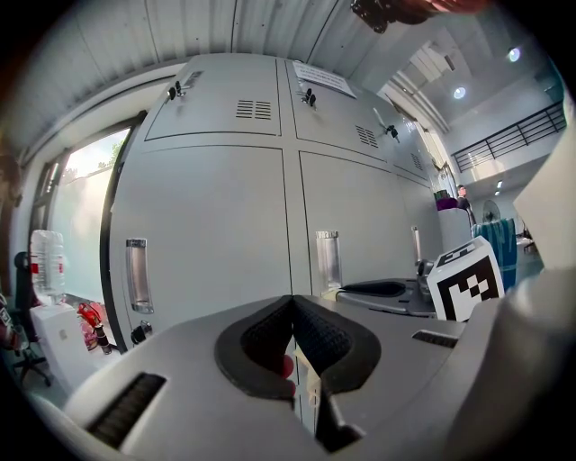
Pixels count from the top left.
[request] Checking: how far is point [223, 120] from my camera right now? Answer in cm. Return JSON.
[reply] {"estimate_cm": 19}
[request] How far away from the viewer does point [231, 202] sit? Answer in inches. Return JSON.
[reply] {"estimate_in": 7}
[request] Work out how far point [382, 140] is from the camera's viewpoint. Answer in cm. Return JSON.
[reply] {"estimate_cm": 31}
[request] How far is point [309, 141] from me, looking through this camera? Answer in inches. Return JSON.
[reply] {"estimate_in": 9}
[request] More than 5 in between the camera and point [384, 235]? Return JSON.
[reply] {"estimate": true}
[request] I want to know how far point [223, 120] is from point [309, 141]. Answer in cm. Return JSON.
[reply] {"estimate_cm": 17}
